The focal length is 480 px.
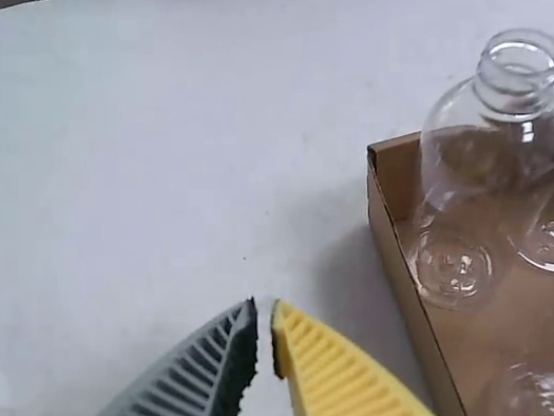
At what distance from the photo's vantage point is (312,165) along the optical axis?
0.830ft

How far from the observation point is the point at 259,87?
11.60 inches

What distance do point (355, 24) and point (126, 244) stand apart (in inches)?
7.66

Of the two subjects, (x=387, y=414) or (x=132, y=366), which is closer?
(x=387, y=414)

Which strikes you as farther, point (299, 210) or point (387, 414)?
point (299, 210)

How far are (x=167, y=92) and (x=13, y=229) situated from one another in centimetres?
12.2

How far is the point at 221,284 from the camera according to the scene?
0.753 ft

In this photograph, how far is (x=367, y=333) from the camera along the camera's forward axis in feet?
0.650

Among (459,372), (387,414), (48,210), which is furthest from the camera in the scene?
(48,210)

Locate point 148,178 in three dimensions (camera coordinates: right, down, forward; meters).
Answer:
(-0.073, -0.016, 0.274)

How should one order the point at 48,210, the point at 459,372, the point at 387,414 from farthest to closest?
the point at 48,210 > the point at 459,372 > the point at 387,414

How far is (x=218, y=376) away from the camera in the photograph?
0.099 m

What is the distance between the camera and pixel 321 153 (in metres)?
0.256

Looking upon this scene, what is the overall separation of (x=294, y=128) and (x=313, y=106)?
19mm

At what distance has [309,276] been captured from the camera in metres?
0.218

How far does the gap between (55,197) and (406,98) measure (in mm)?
207

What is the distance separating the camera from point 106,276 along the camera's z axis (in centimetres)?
24.5

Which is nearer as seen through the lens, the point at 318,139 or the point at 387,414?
the point at 387,414

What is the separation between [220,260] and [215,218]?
0.082ft

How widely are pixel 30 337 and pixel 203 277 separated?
0.087 m

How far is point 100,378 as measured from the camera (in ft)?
0.695

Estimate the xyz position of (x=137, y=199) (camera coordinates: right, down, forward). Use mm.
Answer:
(-77, -5, 267)

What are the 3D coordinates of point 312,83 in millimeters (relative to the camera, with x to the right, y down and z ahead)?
(22, -74, 287)
